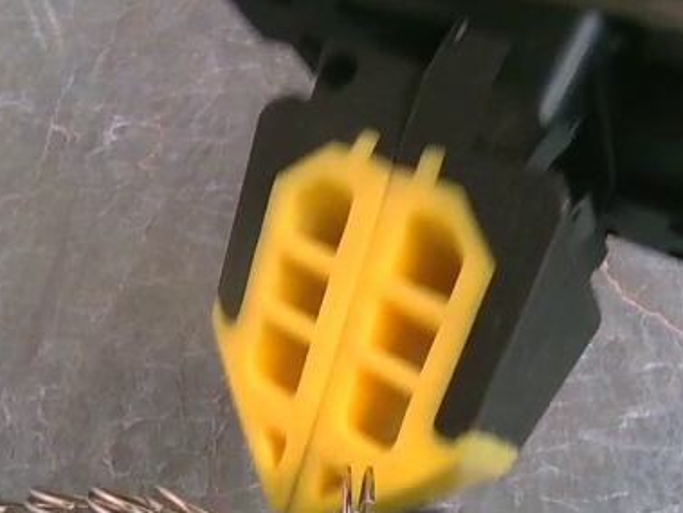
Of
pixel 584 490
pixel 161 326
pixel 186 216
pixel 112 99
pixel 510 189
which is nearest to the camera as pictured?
pixel 510 189

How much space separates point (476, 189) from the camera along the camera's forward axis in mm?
96

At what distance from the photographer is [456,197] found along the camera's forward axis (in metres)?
0.097

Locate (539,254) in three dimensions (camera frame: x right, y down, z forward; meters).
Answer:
(0.025, 0.000, 0.091)

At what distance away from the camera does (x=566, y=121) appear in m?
0.095

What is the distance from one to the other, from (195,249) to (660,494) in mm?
212

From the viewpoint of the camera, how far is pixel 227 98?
1.304 ft

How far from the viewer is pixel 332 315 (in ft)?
0.355

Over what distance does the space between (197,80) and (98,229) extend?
0.409 ft

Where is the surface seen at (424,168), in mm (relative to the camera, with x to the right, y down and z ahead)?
(12, -12, 100)

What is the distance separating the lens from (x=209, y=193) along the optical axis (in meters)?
0.344

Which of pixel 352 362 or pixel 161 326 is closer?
pixel 352 362

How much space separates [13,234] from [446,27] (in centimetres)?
27.2

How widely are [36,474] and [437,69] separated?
211mm

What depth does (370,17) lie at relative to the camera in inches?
4.38

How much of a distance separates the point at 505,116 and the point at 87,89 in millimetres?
353

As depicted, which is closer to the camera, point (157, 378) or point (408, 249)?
point (408, 249)

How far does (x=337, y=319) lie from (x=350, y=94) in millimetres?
34

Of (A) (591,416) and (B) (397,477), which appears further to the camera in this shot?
(A) (591,416)

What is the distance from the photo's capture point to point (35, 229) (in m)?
0.323

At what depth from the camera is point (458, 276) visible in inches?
4.13

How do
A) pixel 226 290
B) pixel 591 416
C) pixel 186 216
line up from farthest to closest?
pixel 186 216
pixel 591 416
pixel 226 290

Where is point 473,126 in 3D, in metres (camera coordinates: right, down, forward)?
(0.018, -0.017, 0.096)
